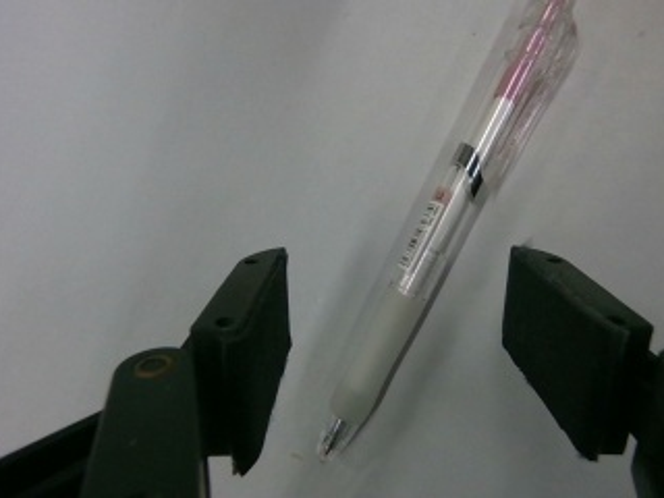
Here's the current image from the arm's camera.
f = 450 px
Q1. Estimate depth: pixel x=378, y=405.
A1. Pixel x=378, y=405 sits about 13.2 centimetres away.

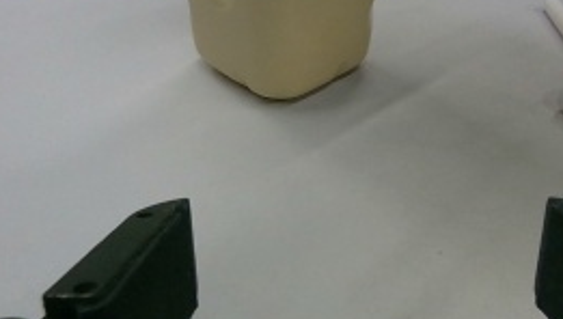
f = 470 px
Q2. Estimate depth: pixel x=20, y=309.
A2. Pixel x=20, y=309 sits about 16.8 centimetres away.

